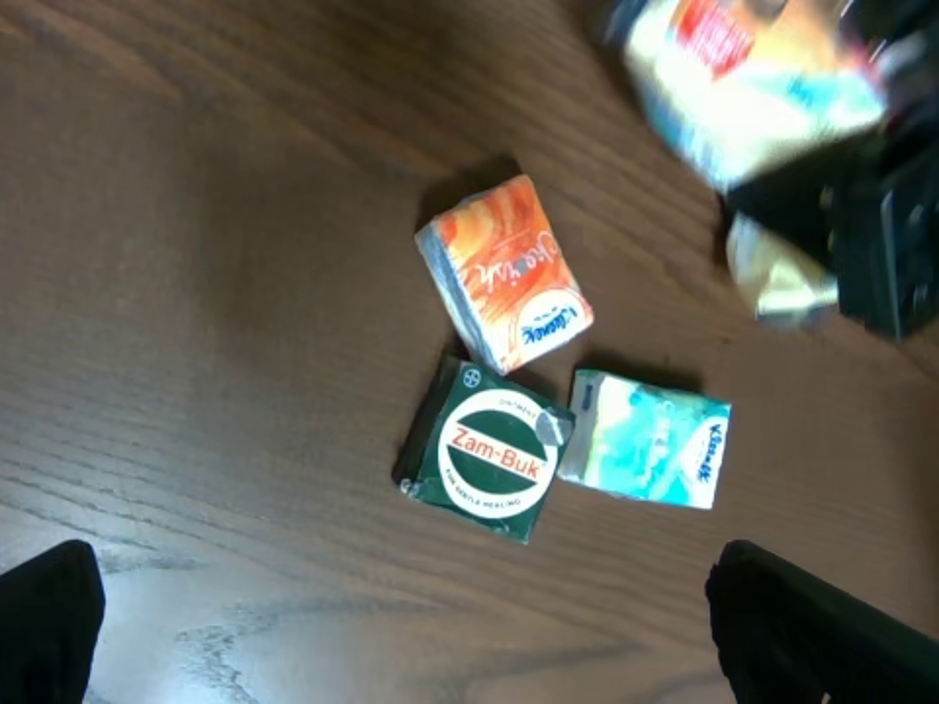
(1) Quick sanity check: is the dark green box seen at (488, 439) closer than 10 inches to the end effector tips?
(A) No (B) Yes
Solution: B
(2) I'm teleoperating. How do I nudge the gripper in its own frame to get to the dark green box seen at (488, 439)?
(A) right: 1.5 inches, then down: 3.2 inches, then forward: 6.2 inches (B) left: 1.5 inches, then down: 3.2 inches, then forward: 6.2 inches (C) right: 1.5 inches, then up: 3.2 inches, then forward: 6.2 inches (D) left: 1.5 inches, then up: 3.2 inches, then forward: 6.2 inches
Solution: A
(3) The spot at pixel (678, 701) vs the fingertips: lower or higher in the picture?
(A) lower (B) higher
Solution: A
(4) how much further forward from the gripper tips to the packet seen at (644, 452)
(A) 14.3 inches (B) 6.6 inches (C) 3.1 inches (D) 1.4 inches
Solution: B
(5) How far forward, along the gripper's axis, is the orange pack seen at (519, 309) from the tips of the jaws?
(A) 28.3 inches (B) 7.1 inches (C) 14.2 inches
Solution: B
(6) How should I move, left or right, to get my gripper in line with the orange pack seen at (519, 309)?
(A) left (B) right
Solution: B
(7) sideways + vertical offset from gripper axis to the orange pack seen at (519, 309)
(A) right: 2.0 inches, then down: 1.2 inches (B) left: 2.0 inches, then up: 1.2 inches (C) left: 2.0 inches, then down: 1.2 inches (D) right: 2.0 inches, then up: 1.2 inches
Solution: A
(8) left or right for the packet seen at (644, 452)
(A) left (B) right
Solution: B
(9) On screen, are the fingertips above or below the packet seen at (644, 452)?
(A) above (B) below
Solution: B
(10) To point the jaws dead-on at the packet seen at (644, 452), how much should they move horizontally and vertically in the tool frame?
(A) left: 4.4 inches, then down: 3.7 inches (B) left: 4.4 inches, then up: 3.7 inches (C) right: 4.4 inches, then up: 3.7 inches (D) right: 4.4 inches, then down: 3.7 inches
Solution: D
